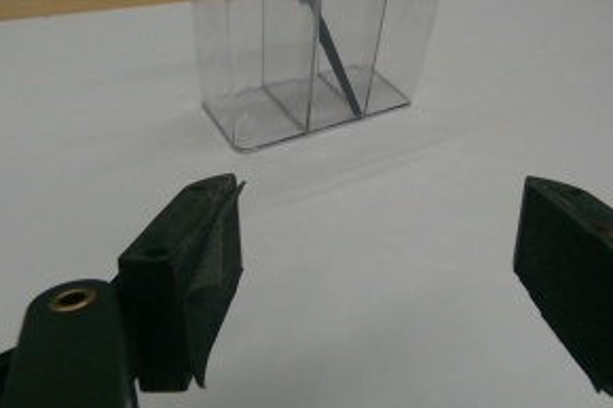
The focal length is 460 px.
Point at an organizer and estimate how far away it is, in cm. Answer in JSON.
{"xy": [316, 1], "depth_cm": 21.4}
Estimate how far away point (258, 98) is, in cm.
23.3
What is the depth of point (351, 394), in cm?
15.9
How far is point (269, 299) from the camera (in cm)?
18.3
